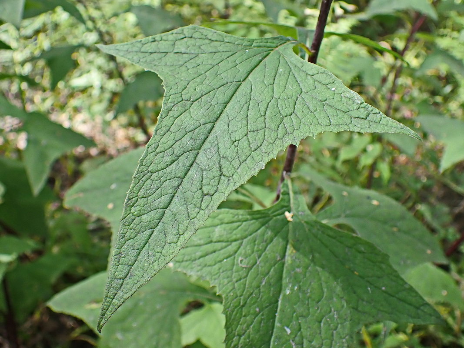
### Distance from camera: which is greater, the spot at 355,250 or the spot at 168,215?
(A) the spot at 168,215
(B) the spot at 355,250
B

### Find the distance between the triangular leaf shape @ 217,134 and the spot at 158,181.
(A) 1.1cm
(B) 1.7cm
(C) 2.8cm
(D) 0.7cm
C

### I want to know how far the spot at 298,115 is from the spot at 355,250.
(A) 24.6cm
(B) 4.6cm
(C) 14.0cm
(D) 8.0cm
D

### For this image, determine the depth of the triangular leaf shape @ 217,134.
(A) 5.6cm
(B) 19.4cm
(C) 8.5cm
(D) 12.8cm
B

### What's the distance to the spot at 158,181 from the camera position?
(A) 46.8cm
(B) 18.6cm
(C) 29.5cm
B

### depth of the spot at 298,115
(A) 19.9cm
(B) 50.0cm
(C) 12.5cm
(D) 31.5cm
A

